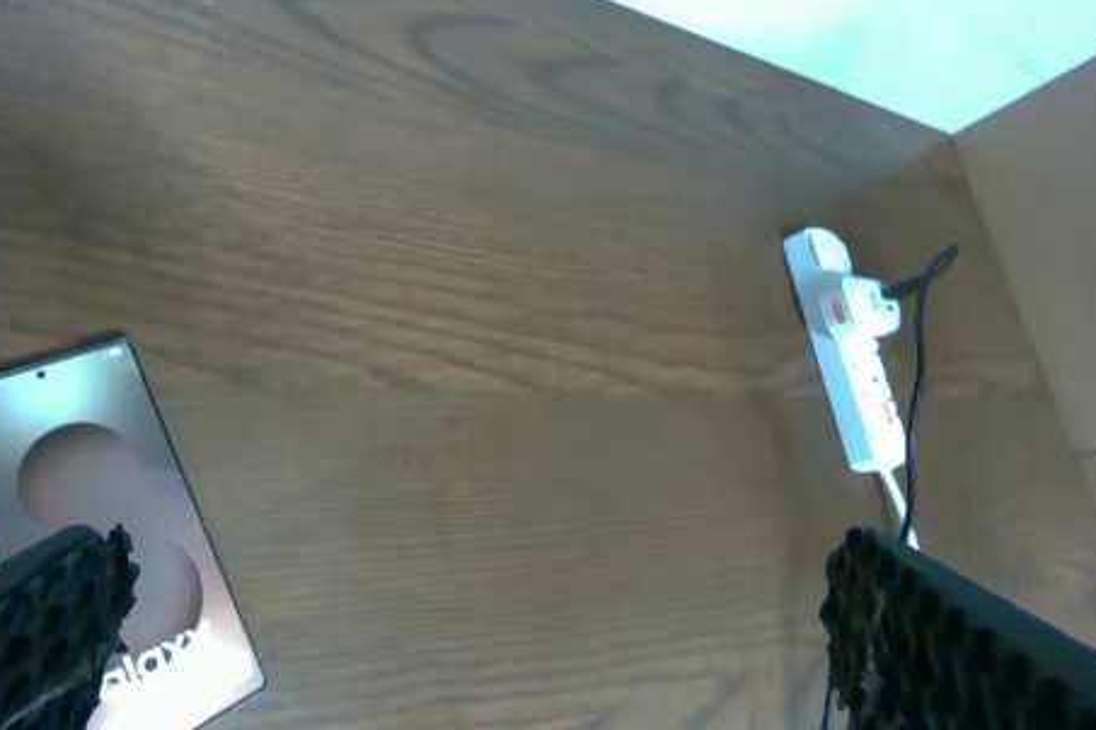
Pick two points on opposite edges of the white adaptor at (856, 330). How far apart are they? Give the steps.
True size ~ 20.1 cm
Edges: (826, 230), (898, 466)
Size in pixels = sqrt((898 - 826)**2 + (466 - 230)**2) = 247 px
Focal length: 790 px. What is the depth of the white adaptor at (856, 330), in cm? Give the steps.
Depth = focal length * true size / size in pixels = 790 * 20.1 / 247 = 64.3 cm
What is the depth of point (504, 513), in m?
0.433
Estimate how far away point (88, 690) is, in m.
0.095
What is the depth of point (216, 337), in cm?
38.0
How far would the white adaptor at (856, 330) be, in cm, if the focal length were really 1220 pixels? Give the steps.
Depth = focal length * true size / size in pixels = 1220 * 20.1 / 247 = 99.3 cm
